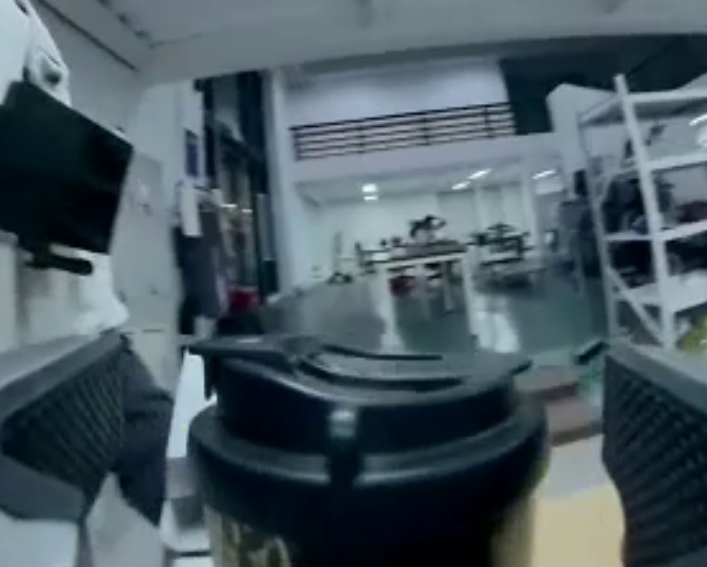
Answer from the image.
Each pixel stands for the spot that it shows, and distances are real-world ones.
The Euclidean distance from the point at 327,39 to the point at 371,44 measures 0.31 m.
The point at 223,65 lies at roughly 2.33 m from the camera.
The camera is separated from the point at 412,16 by 2.20 m.
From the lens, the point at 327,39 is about 2.25 m away.
